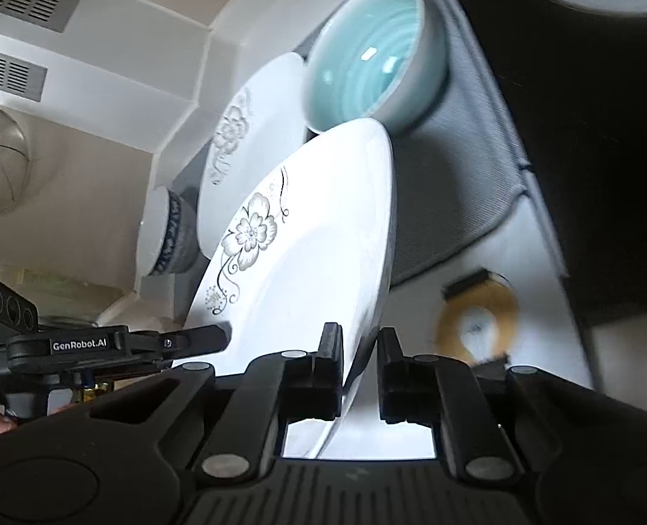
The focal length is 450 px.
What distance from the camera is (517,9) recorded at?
22.7 cm

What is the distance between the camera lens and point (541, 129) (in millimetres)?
207

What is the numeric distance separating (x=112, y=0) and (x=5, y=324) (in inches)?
18.62

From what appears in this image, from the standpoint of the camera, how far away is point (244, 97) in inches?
18.49

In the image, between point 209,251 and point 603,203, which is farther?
point 209,251

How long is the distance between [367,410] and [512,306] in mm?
109

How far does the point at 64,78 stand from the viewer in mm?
479

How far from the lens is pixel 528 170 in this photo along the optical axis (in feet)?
0.69

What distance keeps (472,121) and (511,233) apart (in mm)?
75

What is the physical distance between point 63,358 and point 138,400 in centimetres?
18.5

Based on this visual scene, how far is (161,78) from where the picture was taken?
0.53 metres

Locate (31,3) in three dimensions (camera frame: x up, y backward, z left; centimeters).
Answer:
(31.6, -41.5, 38.2)

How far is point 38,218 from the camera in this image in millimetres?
515

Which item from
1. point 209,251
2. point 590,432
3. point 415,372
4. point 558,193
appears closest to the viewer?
point 590,432

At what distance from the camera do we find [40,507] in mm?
43

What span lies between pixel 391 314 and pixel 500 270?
80 mm

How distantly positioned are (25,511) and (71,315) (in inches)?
32.44

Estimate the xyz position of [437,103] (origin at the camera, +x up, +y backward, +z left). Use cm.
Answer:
(10.1, -27.0, -7.2)

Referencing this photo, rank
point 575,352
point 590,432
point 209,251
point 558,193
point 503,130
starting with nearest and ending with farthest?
point 590,432 → point 575,352 → point 558,193 → point 503,130 → point 209,251

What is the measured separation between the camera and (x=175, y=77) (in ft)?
1.77

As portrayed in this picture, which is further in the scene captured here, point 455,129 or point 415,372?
point 455,129

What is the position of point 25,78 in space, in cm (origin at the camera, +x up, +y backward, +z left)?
(22.9, -46.1, 39.8)

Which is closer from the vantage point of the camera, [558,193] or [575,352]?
[575,352]
